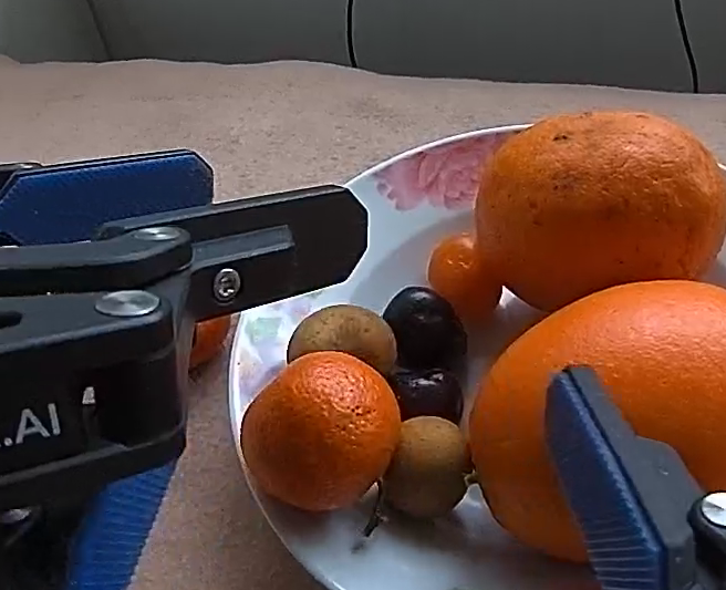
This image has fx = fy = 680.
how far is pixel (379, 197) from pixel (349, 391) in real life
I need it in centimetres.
10.0cm
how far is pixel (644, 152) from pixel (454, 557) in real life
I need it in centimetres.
10.9cm
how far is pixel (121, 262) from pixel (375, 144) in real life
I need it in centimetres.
22.2cm
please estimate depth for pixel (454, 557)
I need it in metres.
0.156m
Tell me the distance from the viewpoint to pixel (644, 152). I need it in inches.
6.1in
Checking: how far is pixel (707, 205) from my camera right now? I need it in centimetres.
15.5cm
